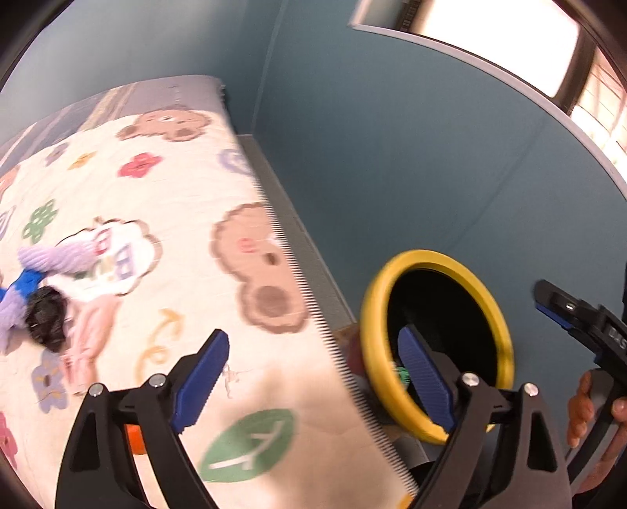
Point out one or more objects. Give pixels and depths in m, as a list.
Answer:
- cream cartoon-bear blanket (176,196): 0.297 m

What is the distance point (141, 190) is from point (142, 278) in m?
0.163

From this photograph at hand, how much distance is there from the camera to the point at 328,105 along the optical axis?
724 mm

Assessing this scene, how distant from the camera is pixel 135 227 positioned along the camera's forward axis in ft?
0.825

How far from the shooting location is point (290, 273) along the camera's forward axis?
0.282 metres

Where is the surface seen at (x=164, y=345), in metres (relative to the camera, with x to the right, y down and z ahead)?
(-0.144, 0.077, 0.192)

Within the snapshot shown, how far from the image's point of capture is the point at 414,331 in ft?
0.337

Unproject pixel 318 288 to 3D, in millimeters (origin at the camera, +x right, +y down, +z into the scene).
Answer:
(19, 84, 908)

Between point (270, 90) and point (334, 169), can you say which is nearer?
point (334, 169)

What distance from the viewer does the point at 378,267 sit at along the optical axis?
694 mm

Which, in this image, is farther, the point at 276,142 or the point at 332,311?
the point at 276,142

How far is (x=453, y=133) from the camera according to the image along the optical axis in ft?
1.269

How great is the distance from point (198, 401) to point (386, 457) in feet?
0.644

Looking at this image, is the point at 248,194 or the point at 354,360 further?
the point at 248,194

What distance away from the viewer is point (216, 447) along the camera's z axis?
0.149 m

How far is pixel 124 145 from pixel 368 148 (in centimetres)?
62.5

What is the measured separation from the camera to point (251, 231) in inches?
11.81

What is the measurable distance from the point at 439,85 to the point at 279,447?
0.670 meters
